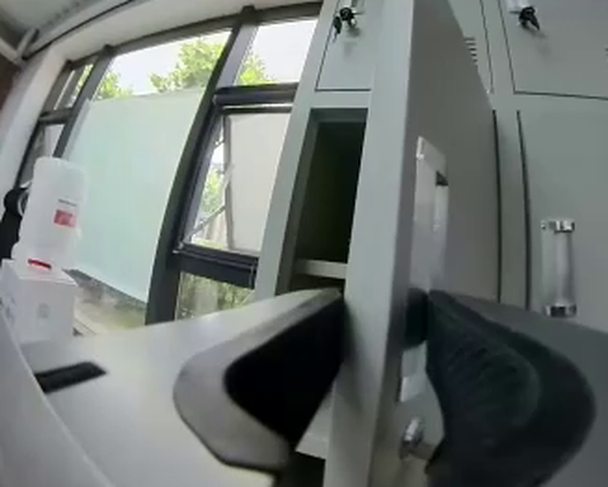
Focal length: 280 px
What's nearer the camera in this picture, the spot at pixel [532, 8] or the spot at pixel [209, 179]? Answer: the spot at pixel [532, 8]
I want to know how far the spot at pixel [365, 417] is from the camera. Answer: ~11 cm
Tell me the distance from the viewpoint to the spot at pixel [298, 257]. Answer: ~40 cm
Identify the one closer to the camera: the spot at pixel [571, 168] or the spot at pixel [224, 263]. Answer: the spot at pixel [571, 168]
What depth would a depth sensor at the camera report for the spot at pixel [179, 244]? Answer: ~138 cm
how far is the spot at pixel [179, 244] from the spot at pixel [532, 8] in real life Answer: ~151 cm
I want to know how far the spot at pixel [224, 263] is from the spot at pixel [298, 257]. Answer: ~92 cm
